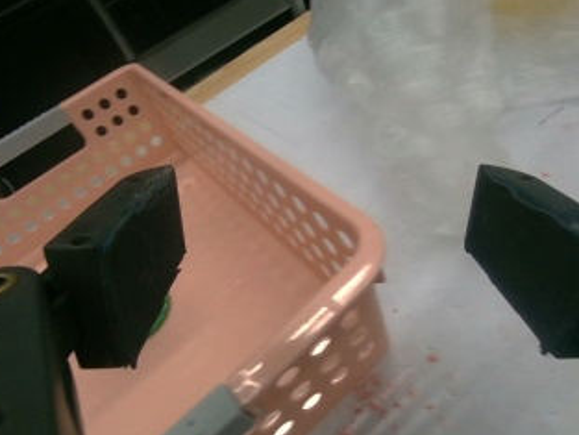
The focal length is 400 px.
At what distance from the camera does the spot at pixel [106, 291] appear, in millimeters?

73 millimeters.

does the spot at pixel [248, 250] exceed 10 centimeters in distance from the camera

Yes.

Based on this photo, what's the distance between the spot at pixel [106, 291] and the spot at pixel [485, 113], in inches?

10.6 inches.

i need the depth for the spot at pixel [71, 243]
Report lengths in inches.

2.9 inches.

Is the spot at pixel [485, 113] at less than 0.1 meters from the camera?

No.

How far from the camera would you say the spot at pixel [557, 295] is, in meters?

0.076 meters.

